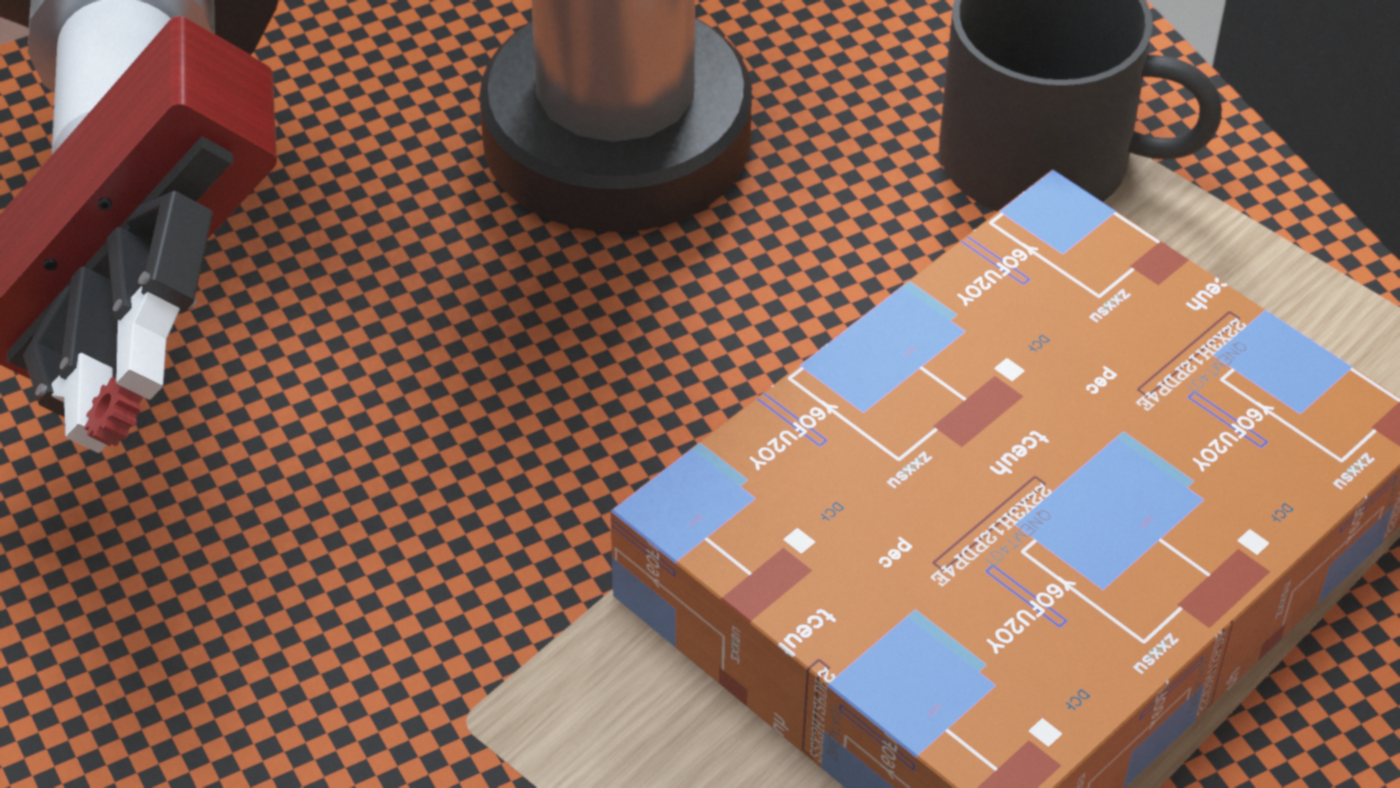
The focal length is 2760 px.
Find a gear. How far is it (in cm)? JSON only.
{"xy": [112, 413], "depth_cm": 91.0}
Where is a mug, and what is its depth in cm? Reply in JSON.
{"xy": [1056, 118], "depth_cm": 117.9}
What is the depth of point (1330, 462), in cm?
106.4
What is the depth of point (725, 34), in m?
1.304
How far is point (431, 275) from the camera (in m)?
1.202
